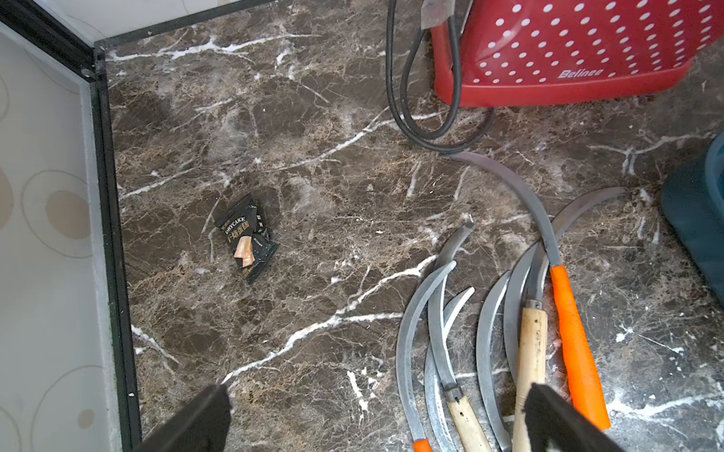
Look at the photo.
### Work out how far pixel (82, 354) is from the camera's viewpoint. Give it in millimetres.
Roughly 362 mm.

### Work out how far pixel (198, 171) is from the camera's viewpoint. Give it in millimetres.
Roughly 373 mm.

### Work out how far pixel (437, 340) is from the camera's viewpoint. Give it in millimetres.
Roughly 303 mm.

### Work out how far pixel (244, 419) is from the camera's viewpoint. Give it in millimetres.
Roughly 314 mm.

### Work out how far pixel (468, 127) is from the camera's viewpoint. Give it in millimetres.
Roughly 352 mm.

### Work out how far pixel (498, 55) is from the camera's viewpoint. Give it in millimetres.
Roughly 276 mm.

